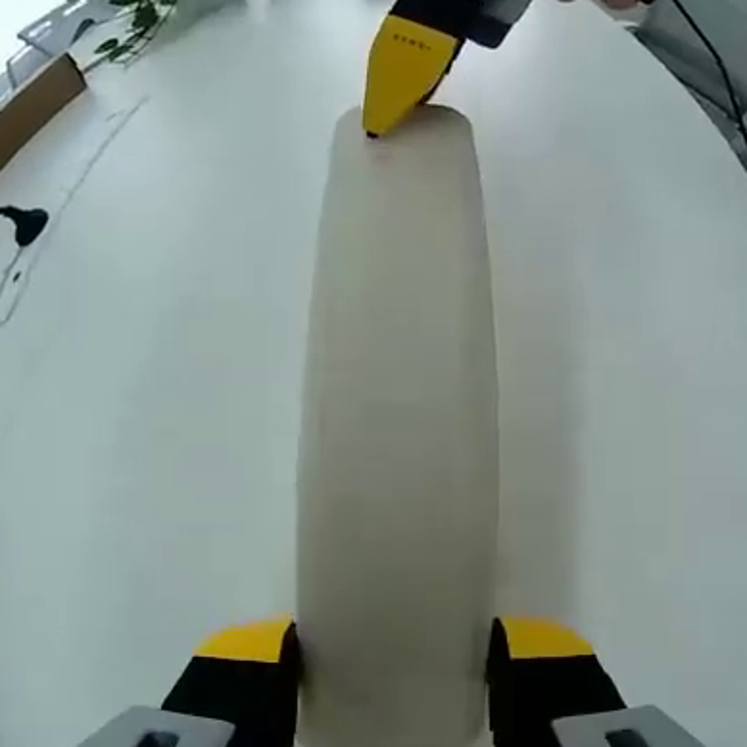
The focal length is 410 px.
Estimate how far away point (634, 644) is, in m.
0.127
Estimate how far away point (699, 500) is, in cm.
13.9
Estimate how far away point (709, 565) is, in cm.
13.2
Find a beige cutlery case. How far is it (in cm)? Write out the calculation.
Position in the image: (394, 394)
Edge pixels: (300, 431), (498, 434)
Apparent span = √((498 − 300)² + (434 − 431)²) = 198 px
Physical span ≈ 5.3 cm
Distance = focal length × physical span ÷ apparent span = 410 × 5.3 ÷ 198 = 11.0 cm
